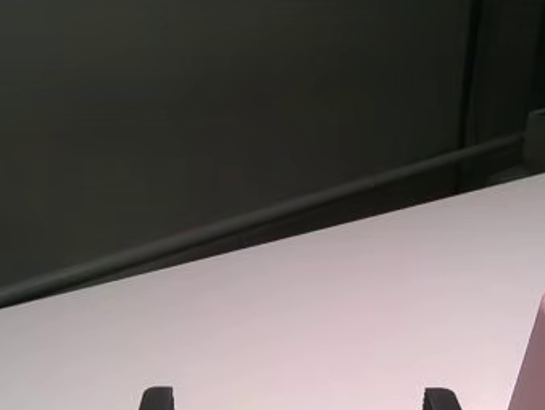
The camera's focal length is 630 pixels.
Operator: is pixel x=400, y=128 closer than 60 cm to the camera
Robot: no
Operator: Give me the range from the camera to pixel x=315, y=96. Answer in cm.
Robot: roughly 118.8 cm
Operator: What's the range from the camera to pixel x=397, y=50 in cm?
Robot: roughly 130.0 cm
